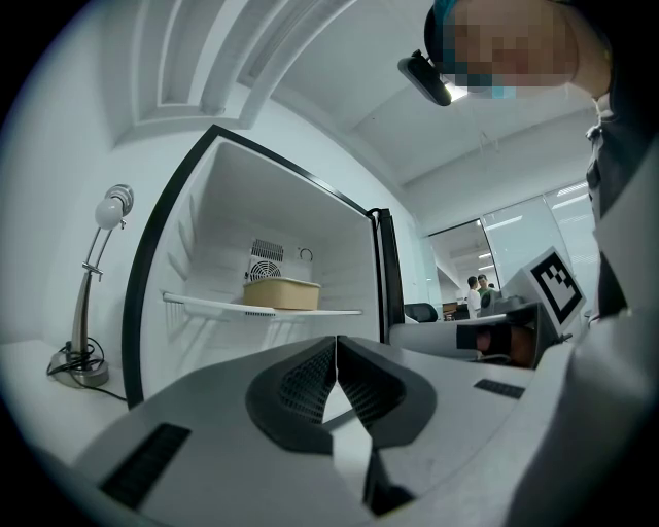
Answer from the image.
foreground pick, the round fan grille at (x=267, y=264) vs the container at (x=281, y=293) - The container.
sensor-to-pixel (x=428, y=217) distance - 95.4 inches.
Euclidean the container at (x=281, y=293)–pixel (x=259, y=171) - 8.6 inches.
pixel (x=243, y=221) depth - 14.6 inches.
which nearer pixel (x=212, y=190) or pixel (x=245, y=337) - Pixel (x=212, y=190).
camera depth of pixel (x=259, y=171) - 9.5 inches.
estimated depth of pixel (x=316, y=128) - 43.9 inches.
